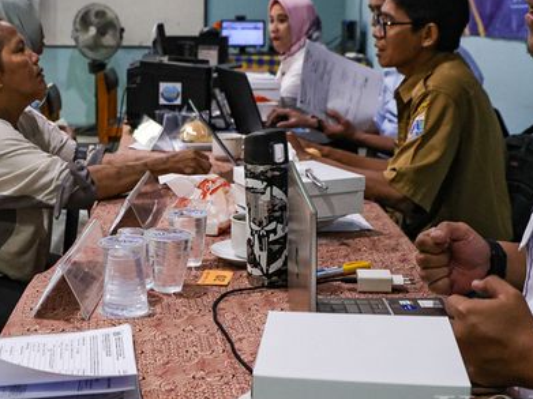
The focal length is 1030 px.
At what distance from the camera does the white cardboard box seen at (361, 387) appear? about 83.9 centimetres
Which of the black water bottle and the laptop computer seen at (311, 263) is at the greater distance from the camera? the black water bottle
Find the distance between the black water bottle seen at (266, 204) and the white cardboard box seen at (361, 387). about 55.6 centimetres
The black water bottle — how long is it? about 20.7 centimetres
